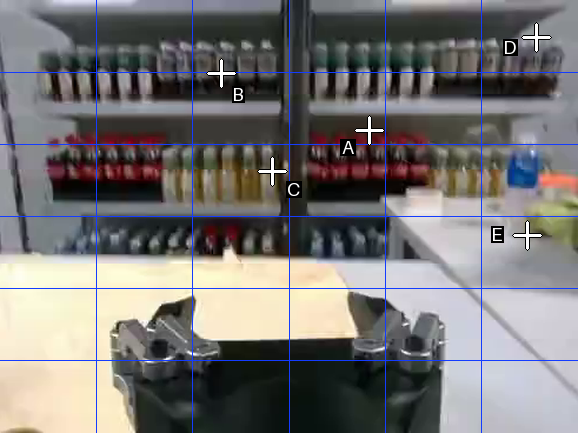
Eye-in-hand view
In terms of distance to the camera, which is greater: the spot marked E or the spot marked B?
The spot marked B
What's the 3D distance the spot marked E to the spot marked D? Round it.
3 ft
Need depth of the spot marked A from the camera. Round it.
5 ft
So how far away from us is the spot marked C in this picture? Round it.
4 ft
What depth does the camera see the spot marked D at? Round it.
5 ft
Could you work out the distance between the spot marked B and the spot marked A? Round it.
2 ft
